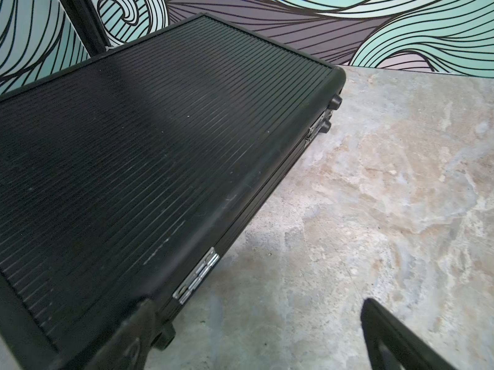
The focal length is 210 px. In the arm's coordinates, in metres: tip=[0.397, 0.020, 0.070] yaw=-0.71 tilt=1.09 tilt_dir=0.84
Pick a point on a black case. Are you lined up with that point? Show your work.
Black case: at (127, 162)
Spot straight below the gripper: (253, 320)
Gap right in the picture ≈ -0.090 m
Gap up in the picture ≈ 0.085 m
Picture right, in the arm's axes = (cos(yaw), sin(yaw)) = (cos(-0.71), sin(-0.71)) = (0.758, -0.652)
Picture up, in the arm's axes = (-sin(yaw), cos(yaw)) = (0.652, 0.758)
Move = gap right × picture right + gap up × picture up = -0.090 × (0.758, -0.652) + 0.085 × (0.652, 0.758) = (-0.013, 0.123) m
Target = tip + move = (0.397, 0.020) + (-0.013, 0.123) = (0.384, 0.143) m
Length of the move = √((-0.013)² + 0.123²) = 0.124 m
Lined up (within 0.02 m)? 0.124 ≥ 0.02, so no
